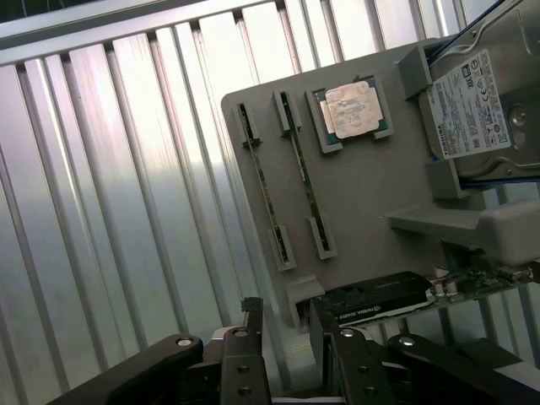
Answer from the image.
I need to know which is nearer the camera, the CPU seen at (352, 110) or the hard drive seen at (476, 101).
the hard drive
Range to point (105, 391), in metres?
0.076 metres
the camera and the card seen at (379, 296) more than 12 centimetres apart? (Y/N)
Y
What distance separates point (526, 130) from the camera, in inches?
7.4 inches
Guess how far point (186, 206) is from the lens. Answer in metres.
0.301 metres
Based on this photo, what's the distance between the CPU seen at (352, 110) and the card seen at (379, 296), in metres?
0.153 metres
